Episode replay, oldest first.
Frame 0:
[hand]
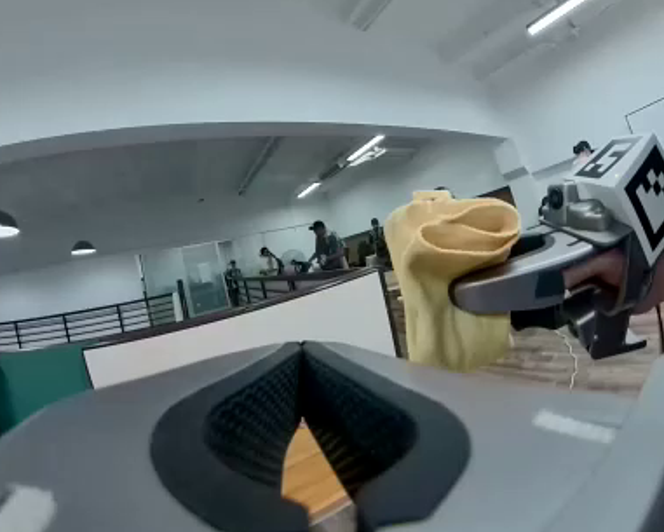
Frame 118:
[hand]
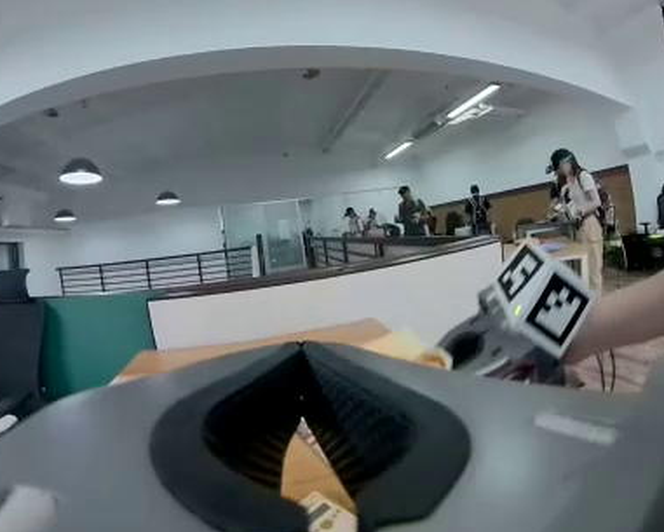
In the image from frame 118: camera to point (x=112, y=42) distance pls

It's roughly 29.1 inches from the lens.

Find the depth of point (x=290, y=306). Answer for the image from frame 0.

Estimated at 58.6 inches.

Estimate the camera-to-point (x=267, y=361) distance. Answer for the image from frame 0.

Close to 3.7 inches.

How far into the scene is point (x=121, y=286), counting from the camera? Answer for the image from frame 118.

172.5 inches, roughly.

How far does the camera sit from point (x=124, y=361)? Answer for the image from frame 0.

I'd estimate 40.2 inches.

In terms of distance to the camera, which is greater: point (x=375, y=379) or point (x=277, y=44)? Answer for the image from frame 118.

Probably point (x=277, y=44).

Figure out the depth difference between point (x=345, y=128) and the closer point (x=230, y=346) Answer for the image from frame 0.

Roughly 21.9 inches.

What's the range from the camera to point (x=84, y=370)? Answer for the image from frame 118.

Approximately 36.4 inches.

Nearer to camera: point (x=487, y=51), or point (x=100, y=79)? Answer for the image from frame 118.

The nearer one is point (x=100, y=79).

